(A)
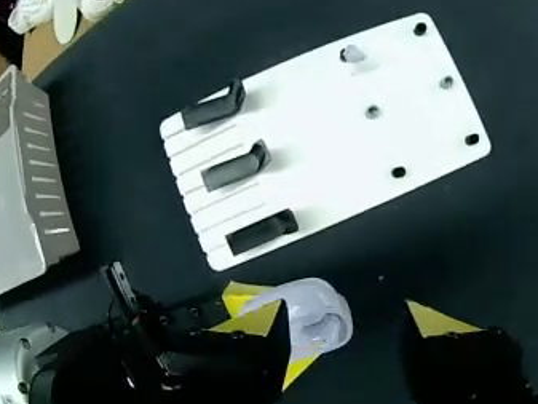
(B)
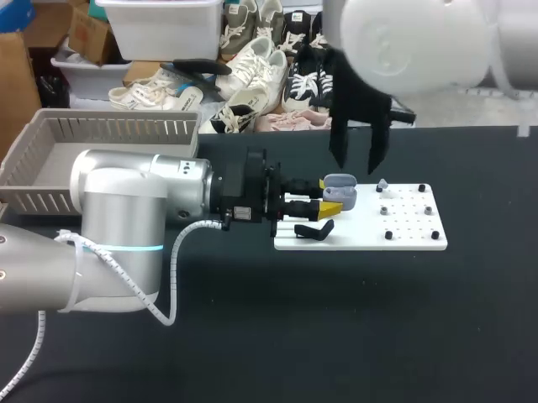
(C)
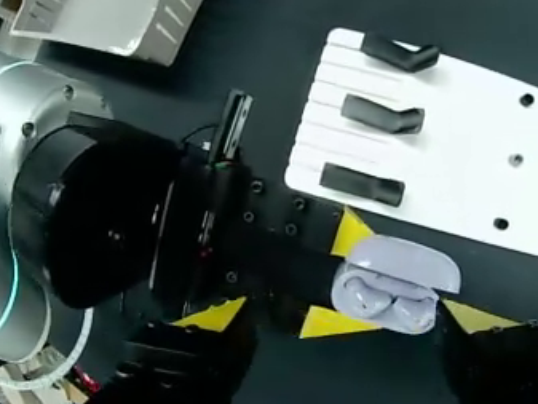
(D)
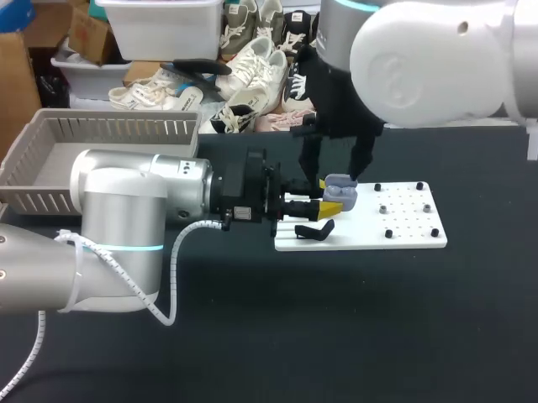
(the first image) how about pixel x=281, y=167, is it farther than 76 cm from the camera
No
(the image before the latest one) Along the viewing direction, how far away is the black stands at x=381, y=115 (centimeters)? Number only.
25.7
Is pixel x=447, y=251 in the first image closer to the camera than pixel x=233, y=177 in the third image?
No
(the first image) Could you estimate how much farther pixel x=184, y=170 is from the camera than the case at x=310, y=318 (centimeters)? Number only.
18.2
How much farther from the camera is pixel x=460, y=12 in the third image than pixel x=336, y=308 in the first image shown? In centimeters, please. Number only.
11.3
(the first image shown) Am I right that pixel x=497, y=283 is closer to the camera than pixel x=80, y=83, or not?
Yes
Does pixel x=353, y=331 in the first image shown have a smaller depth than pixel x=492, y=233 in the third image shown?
No
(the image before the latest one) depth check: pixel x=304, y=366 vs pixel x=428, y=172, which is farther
pixel x=304, y=366
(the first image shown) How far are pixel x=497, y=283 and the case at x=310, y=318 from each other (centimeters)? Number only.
25.3
